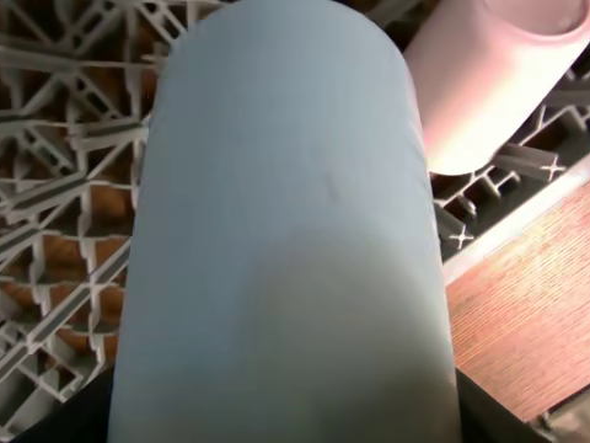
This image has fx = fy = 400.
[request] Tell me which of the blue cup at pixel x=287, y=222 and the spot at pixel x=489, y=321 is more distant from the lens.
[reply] the spot at pixel x=489, y=321
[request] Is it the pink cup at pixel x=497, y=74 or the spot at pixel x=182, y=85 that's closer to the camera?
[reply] the spot at pixel x=182, y=85
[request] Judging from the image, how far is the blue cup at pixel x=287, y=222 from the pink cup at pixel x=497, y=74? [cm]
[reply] 14.6 cm
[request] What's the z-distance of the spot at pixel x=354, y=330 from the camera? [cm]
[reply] 6.2 cm
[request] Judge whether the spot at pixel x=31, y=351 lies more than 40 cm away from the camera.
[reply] no
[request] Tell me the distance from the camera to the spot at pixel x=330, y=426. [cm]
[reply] 5.8 cm
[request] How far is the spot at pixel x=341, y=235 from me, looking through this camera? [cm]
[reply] 6.6 cm
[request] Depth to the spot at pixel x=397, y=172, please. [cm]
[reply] 7.7 cm
